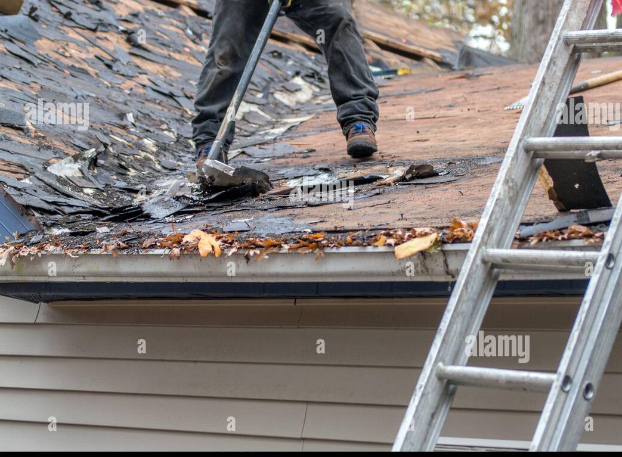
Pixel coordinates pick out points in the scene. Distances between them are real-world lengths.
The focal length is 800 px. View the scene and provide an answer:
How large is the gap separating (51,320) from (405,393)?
2094mm

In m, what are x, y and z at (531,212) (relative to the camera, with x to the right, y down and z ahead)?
(0.82, -0.06, 2.99)

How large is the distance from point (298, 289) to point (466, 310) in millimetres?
1059

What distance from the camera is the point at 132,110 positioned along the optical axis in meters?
5.94

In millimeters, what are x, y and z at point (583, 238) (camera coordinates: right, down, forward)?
(841, 31, 2472)

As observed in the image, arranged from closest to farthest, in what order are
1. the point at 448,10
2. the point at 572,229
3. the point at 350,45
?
the point at 572,229
the point at 350,45
the point at 448,10

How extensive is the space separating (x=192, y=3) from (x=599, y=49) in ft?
21.8

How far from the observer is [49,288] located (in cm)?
394

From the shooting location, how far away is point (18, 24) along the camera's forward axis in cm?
612

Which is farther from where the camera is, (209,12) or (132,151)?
(209,12)

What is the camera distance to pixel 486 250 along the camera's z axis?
7.88 ft

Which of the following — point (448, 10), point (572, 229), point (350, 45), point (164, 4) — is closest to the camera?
point (572, 229)

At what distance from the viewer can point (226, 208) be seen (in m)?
4.09

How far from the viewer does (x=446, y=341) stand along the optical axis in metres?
2.28

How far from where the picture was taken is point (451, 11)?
21.4 metres

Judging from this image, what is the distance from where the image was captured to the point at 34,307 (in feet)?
14.9

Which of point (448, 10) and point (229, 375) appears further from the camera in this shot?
point (448, 10)

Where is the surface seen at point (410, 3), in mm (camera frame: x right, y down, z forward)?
(2669, -6041, 21450)

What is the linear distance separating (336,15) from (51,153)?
6.13ft

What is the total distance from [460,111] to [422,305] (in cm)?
305

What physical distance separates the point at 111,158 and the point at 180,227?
155cm

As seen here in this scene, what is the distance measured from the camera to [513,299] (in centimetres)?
339

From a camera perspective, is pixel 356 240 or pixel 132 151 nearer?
pixel 356 240
